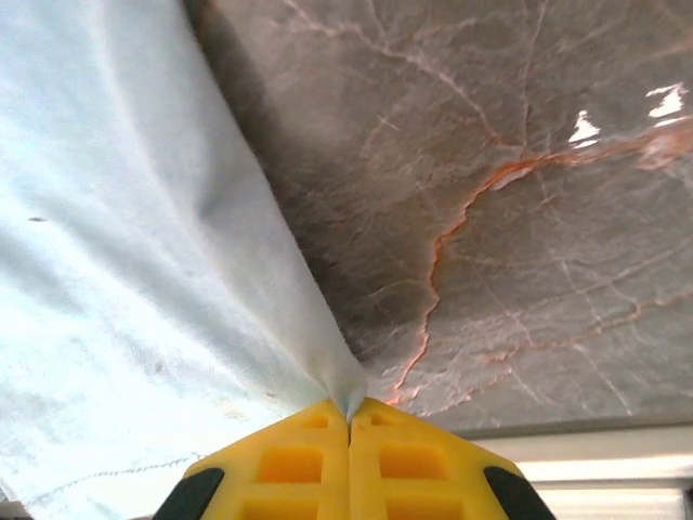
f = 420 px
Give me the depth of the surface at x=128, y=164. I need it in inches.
approximately 3.7 in
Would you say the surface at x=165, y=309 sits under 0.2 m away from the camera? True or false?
true
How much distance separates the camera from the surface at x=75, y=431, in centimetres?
approximately 17.1 cm
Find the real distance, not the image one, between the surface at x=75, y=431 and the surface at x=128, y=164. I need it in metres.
approximately 0.136 m
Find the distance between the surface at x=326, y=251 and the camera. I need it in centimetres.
approximately 10.1 cm
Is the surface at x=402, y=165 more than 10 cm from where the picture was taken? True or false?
false
